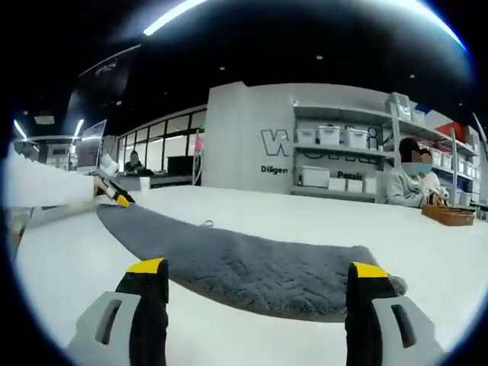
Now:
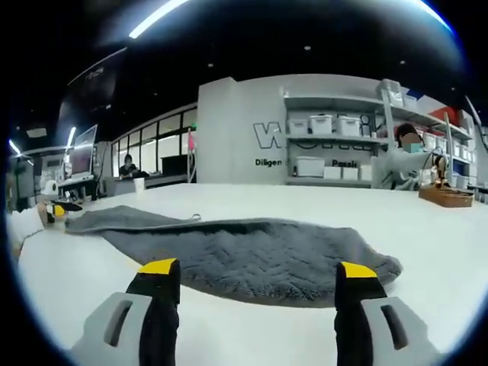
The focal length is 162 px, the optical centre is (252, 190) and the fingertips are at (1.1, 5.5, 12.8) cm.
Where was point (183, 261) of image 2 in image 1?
[199, 270]
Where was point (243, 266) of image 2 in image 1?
[259, 279]
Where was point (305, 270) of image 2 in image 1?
[318, 286]
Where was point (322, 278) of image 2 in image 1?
[333, 295]
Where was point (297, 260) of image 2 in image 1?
[311, 276]
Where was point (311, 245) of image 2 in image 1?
[324, 262]
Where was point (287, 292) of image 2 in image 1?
[301, 307]
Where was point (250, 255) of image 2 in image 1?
[265, 268]
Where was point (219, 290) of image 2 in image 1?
[236, 301]
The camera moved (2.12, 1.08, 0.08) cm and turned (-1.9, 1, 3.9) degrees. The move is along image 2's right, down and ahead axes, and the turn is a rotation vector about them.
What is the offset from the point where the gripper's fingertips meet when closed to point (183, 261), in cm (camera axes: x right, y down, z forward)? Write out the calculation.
In image 1: (199, 270)
Lens distortion: too large to triangulate
Depth by eye: about 18.4 cm
Right of the camera: about -9.1 cm
Down from the camera: about 9.3 cm
Offset = (right, down, depth) - fingertips = (-9.1, 9.3, 18.4) - (1.1, 5.5, 12.8) = (-10.2, 3.8, 5.6) cm
Between the fingers? no
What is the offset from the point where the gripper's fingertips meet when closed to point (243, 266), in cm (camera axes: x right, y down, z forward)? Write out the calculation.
In image 1: (259, 279)
Lens distortion: too large to triangulate
Depth by eye: about 17.9 cm
Right of the camera: about -1.1 cm
Down from the camera: about 9.1 cm
Offset = (right, down, depth) - fingertips = (-1.1, 9.1, 17.9) - (1.1, 5.5, 12.8) = (-2.2, 3.6, 5.1) cm
Between the fingers? no
